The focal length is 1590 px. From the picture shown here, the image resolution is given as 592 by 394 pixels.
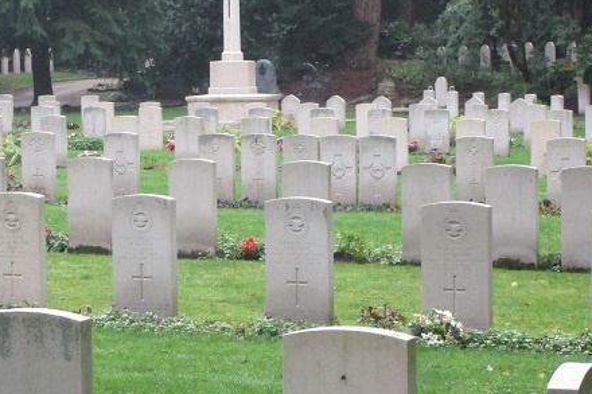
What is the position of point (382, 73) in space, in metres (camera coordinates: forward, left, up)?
(50.05, -2.69, 3.85)

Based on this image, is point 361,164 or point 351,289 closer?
point 351,289

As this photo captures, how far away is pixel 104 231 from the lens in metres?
17.9

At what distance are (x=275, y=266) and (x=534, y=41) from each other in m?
31.5

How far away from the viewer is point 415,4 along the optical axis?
55578 mm

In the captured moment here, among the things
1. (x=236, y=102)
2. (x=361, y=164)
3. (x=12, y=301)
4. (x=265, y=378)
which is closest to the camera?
(x=265, y=378)

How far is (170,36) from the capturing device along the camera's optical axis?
173 ft

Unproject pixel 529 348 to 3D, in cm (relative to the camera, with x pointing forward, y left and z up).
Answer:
(1263, -183, -120)

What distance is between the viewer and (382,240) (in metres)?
18.7

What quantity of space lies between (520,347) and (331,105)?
21.2 metres

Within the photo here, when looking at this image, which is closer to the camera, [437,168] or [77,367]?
[77,367]

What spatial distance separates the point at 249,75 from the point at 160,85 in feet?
52.3

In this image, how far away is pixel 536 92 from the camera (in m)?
44.0

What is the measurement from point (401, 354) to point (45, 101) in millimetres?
30278

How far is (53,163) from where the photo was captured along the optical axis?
73.1ft

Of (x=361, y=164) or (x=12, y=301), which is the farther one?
(x=361, y=164)

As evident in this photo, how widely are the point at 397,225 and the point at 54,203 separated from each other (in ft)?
16.2

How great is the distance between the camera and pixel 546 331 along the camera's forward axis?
13508mm

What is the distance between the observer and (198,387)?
1101cm

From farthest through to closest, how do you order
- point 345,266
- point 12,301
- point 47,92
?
point 47,92, point 345,266, point 12,301

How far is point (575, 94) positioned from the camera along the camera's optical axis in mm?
43188

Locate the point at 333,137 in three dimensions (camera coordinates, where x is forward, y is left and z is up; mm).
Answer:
(21761, -499, 803)

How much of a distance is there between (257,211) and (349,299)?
6.49m
